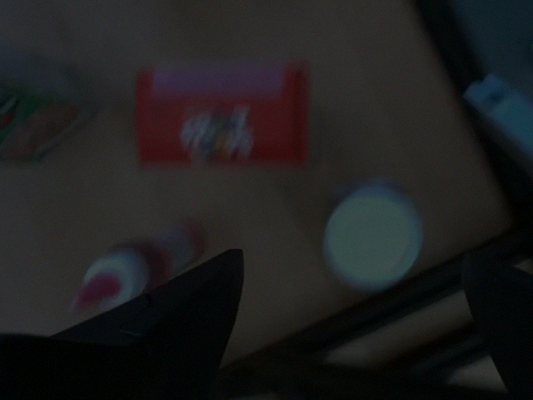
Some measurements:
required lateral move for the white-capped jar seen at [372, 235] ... right
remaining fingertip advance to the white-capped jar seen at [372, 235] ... 52 millimeters
